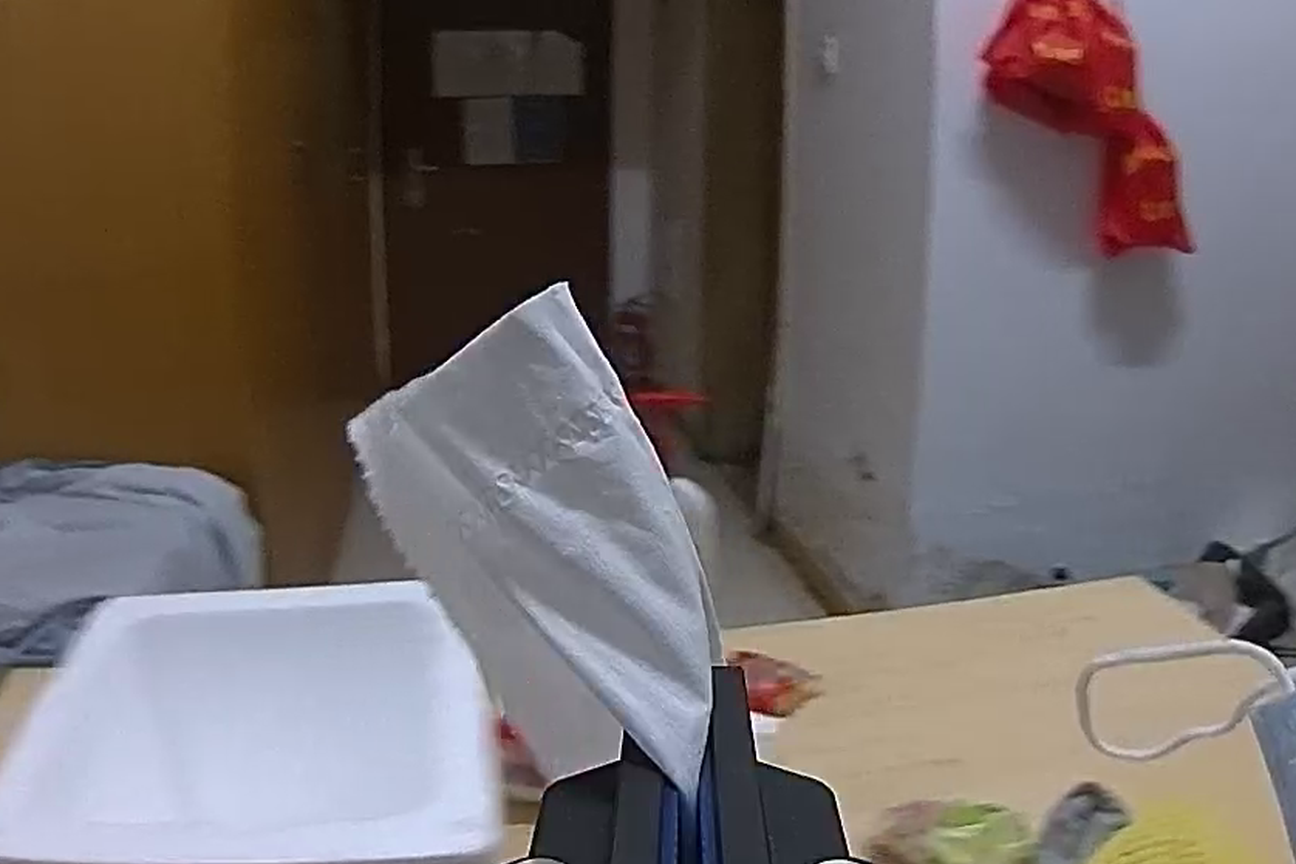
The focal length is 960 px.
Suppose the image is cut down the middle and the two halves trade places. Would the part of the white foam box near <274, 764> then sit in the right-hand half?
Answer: Yes.
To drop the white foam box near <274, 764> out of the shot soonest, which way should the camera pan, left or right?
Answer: Right.
